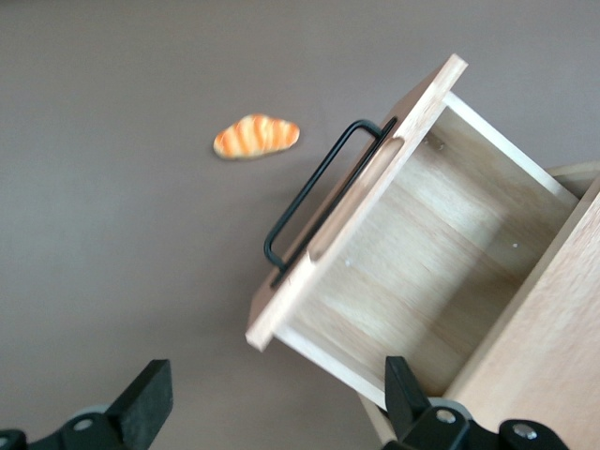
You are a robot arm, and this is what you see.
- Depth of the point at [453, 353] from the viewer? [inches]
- 16.5 inches.
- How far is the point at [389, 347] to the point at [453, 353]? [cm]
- 7.8 centimeters.
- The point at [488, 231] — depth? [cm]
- 41.4 centimeters.
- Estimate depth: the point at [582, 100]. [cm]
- 65.6 centimeters.
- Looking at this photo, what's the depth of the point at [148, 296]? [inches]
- 23.2 inches.
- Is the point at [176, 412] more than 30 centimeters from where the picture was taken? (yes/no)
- Yes.
